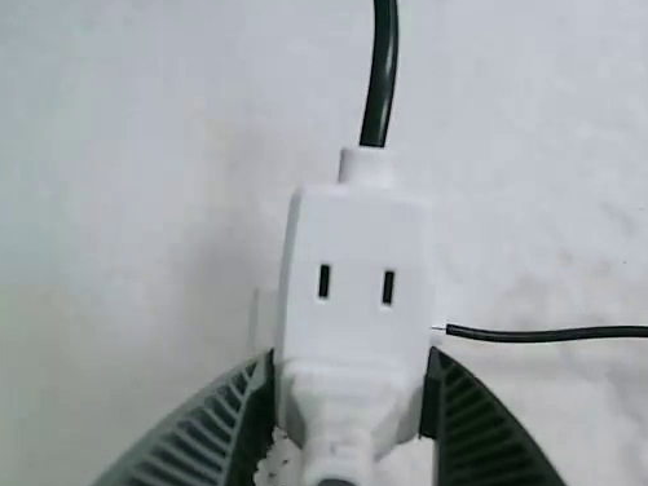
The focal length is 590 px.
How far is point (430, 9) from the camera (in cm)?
16.5
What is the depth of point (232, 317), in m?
0.173
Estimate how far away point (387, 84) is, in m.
0.116
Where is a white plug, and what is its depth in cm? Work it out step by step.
Position in the image: (356, 279)
Opposite edges: (344, 478), (365, 148)
Size in the image = √((365 − 344)² + (478 − 148)²) = 331 px
Real size ≈ 5.9 cm
Depth = focal length × real size / size in the image = 590 × 5.9 / 331 = 10.5 cm
